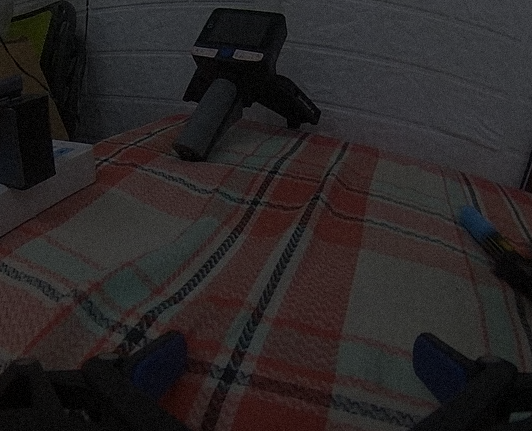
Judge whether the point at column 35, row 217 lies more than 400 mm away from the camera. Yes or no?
no

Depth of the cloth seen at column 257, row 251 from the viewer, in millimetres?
about 221 mm

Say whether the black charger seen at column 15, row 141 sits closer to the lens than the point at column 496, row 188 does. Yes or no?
yes

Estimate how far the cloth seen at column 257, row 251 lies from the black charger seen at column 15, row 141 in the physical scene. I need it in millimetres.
about 161 mm

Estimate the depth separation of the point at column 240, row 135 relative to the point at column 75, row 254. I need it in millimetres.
about 215 mm

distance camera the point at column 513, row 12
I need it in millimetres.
about 351 mm

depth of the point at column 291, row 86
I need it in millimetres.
about 399 mm

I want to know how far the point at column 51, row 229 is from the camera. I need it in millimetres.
about 220 mm

